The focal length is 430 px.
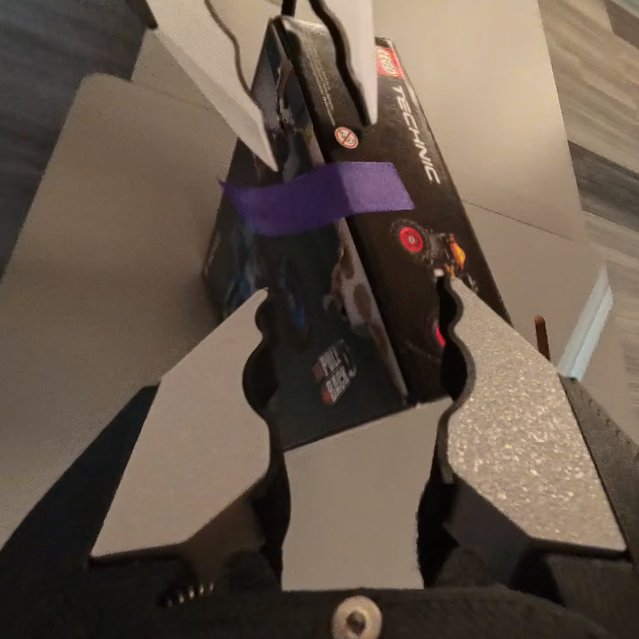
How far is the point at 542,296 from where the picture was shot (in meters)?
0.593

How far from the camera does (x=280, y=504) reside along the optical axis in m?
0.079

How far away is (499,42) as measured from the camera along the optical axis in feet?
2.891

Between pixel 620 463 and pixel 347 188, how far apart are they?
0.471 feet

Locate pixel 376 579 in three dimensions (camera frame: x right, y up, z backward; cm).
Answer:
(5.5, -23.6, -38.6)

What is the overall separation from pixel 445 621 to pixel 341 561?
0.379 m

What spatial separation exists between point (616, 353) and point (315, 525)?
0.519 meters

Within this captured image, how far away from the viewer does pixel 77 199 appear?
1.384ft

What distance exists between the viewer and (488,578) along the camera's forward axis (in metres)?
0.061

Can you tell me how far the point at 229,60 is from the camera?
0.534ft

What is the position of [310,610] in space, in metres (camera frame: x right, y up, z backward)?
(-0.001, -0.035, -0.052)

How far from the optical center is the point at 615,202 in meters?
2.158

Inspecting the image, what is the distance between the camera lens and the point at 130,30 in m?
1.463

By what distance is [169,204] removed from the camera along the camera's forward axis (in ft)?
1.479

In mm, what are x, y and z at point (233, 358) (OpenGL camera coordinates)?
(-19, -9, -102)
